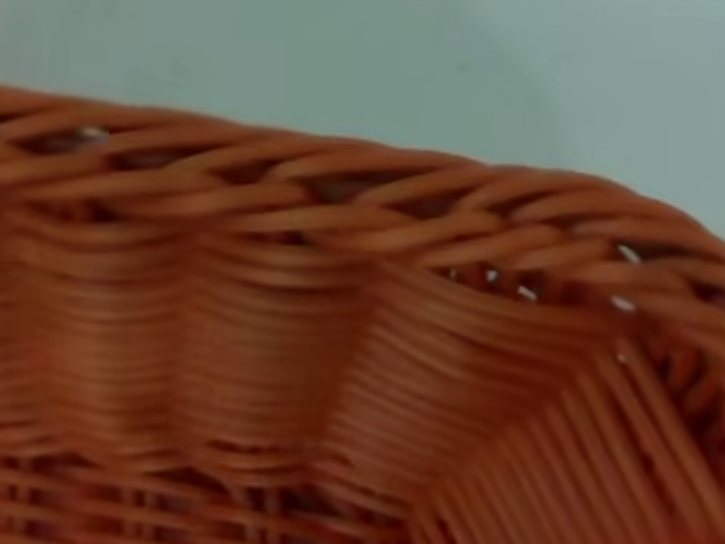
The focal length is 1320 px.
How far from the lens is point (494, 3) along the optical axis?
28.0 centimetres

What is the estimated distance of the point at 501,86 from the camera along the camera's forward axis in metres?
0.28

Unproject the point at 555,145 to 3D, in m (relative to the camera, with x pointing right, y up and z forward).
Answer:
(0.040, 0.026, 0.275)

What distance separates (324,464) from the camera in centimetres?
24.3

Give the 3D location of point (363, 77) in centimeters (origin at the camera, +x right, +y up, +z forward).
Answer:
(0.0, 4.0, 27.4)

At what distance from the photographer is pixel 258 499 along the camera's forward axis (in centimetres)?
24.8

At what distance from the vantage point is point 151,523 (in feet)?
0.81

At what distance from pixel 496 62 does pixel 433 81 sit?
0.01 meters

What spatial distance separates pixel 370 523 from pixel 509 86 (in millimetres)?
95

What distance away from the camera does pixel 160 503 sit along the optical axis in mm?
247

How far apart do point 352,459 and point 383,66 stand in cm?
8.4

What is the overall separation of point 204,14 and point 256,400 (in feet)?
0.29

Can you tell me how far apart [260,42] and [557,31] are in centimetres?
6.2

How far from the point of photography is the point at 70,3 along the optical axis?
0.891 ft

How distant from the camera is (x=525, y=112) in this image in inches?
10.85

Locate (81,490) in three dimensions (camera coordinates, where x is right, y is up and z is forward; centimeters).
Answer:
(-5.3, -4.1, 24.7)

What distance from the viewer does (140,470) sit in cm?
24.5

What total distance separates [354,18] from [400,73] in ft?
0.05
